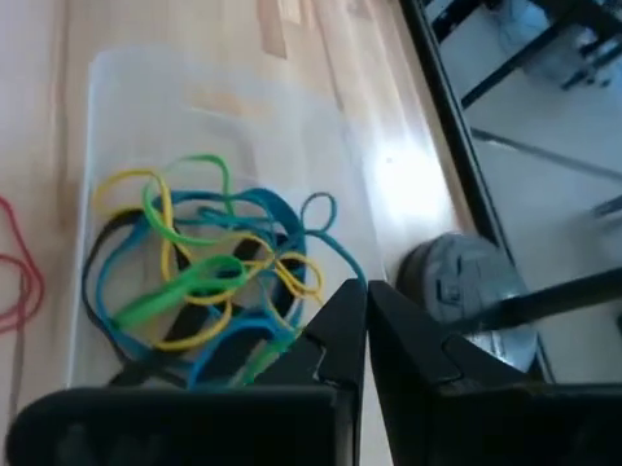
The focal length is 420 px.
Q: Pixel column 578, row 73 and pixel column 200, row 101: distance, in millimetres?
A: 3735 mm
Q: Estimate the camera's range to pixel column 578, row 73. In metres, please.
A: 3.130 m
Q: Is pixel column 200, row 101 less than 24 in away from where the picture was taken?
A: yes
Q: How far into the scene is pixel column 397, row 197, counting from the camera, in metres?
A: 0.370 m
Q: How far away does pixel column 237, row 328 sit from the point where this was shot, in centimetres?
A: 21.0 cm
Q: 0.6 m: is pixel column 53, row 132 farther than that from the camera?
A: no
